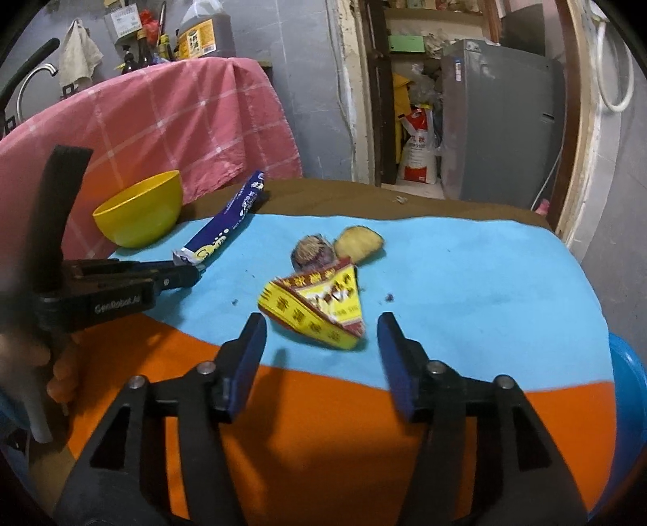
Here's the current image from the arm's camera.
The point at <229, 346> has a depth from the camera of 8.8 centimetres.
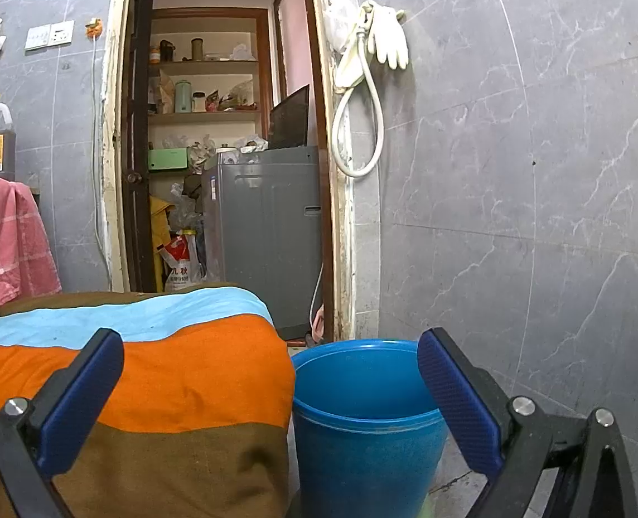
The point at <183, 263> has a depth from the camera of 178.3 centimetres.
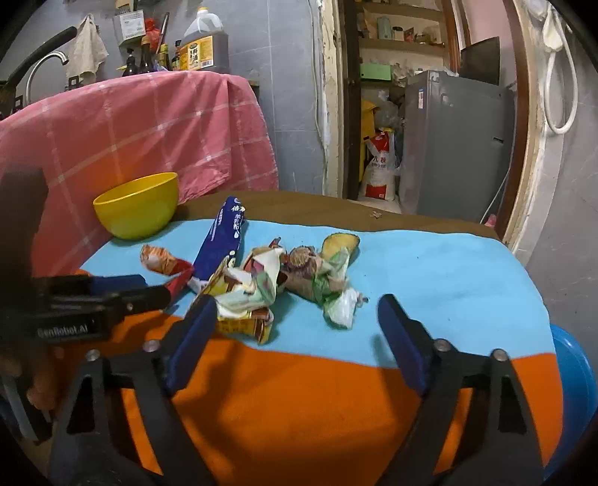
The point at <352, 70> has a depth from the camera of 113.8 centimetres.
